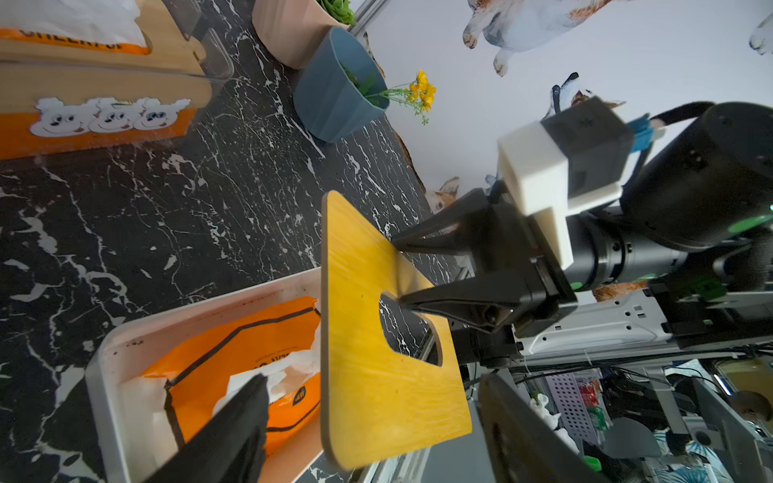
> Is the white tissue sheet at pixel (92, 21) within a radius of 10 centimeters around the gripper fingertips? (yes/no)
No
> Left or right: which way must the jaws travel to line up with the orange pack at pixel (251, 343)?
Left
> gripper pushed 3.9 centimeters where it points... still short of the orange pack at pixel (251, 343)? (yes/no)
Yes
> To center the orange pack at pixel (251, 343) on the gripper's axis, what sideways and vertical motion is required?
Left: 9.6 centimeters; down: 7.2 centimeters
